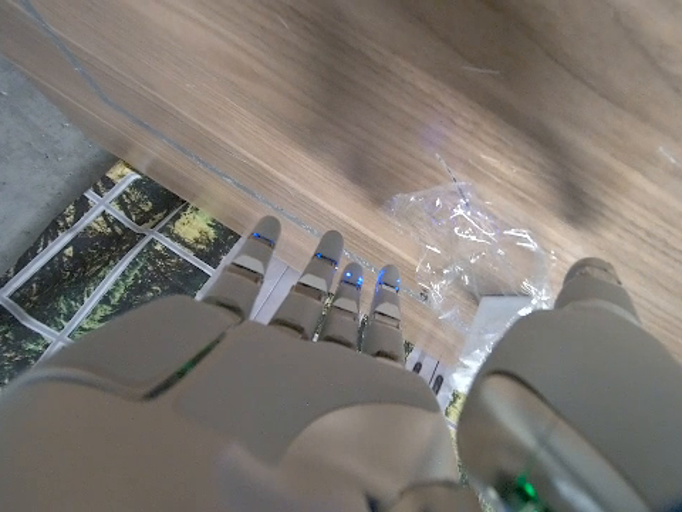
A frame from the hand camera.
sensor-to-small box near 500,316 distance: 20.6 centimeters
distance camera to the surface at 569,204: 13.2 centimeters
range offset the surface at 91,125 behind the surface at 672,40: 47.8 centimeters
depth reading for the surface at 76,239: 62.4 centimeters
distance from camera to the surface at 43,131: 59.6 centimeters
